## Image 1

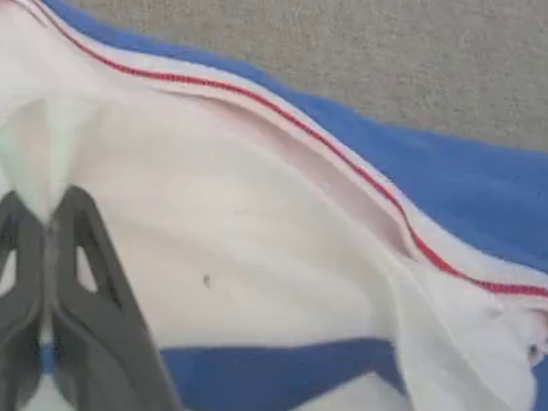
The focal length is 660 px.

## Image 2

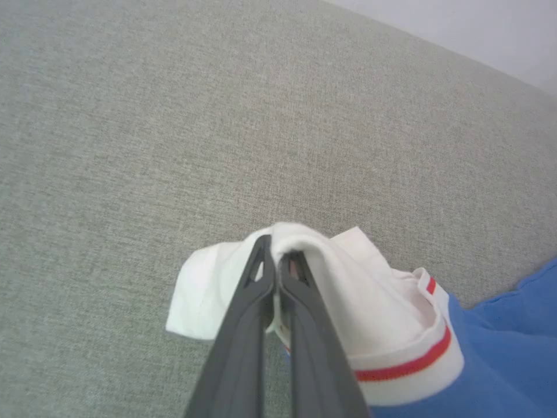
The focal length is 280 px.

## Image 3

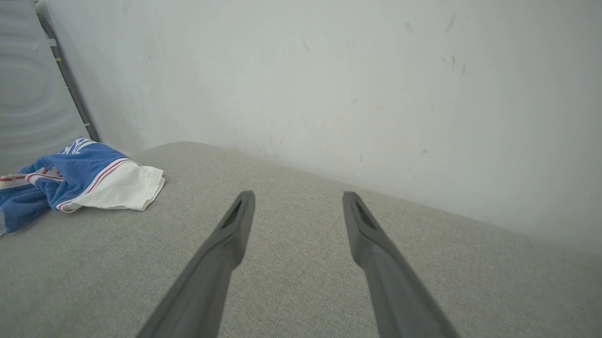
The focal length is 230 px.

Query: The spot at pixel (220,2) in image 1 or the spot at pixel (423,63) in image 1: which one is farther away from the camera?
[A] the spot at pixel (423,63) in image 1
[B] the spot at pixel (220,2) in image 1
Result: [A] the spot at pixel (423,63) in image 1
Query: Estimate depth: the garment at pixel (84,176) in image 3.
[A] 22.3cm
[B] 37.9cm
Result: [B] 37.9cm
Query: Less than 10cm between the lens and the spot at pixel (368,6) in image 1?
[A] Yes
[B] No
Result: [B] No
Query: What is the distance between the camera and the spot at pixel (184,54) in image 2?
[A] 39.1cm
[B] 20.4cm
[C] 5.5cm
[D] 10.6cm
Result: [B] 20.4cm
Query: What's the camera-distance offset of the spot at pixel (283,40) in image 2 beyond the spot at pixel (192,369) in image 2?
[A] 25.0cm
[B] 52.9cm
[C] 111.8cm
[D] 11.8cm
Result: [D] 11.8cm
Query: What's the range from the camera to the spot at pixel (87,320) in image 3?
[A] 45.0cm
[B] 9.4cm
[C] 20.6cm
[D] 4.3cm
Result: [C] 20.6cm
